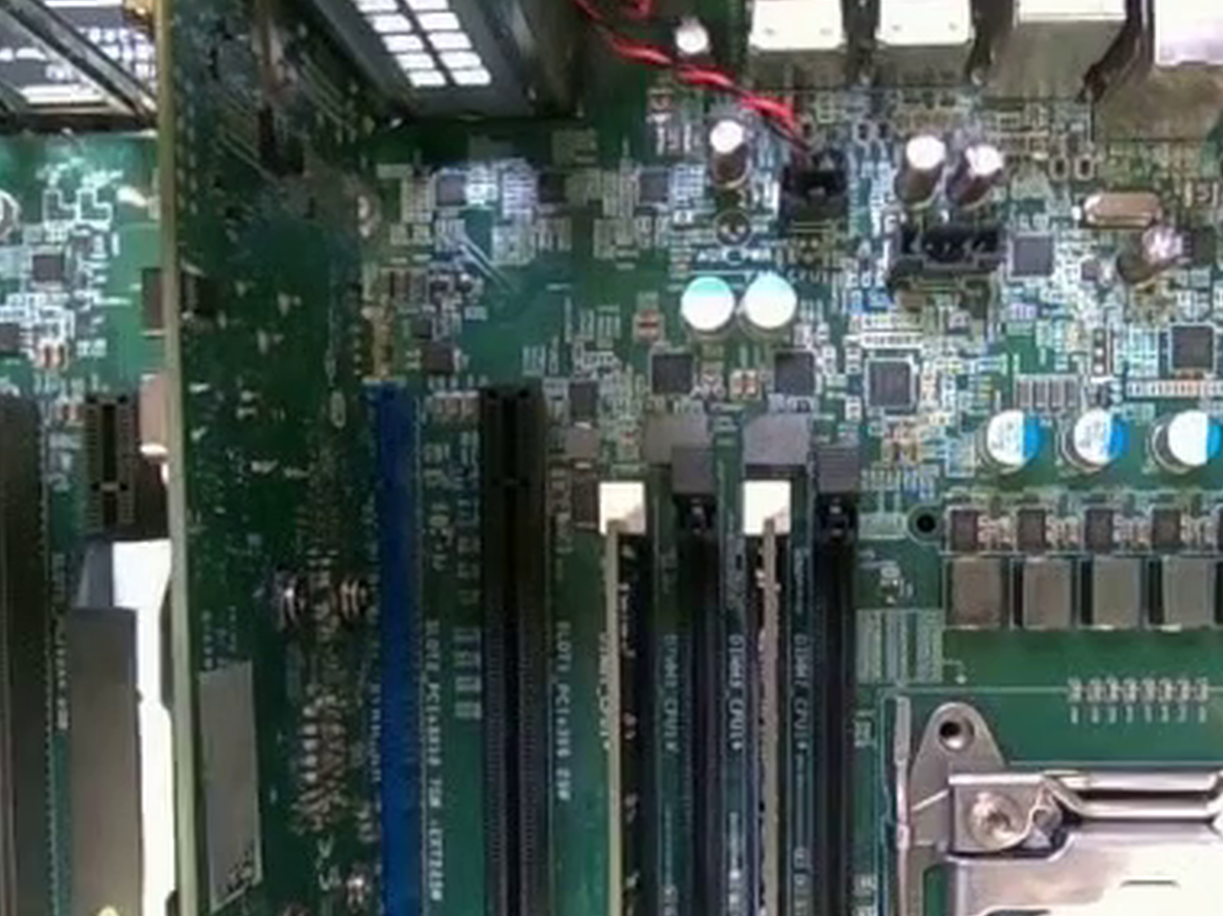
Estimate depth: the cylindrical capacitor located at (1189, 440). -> 188 mm.
